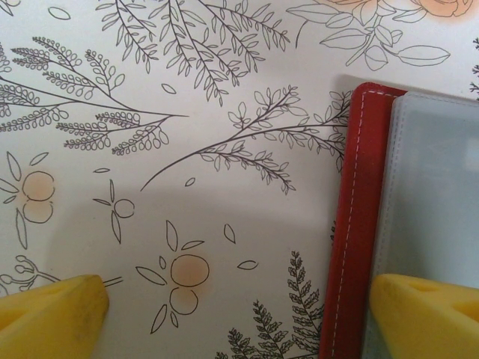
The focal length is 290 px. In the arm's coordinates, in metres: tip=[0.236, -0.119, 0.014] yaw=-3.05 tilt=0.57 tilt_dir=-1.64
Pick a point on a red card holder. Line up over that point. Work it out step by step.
Red card holder: at (371, 101)
Spot straight below the gripper: (246, 282)
Error right in the picture ~ 0.043 m
Error up in the picture ~ 0.060 m
Picture right, in the arm's axes = (cos(yaw), sin(yaw)) = (cos(-3.05), sin(-3.05)) = (-0.996, -0.091)
Picture up, in the arm's axes = (-sin(yaw), cos(yaw)) = (0.091, -0.996)
Move = error right * picture right + error up * picture up = 0.043 * (-0.996, -0.091) + 0.060 * (0.091, -0.996) = (-0.037, -0.064) m
Goal = tip + move = (0.236, -0.119) + (-0.037, -0.064) = (0.199, -0.183) m
Length of the move = sqrt((-0.037)**2 + (-0.064)**2) = 0.074 m
Lined up already (within 0.02 m)? 0.074 >= 0.02, so no
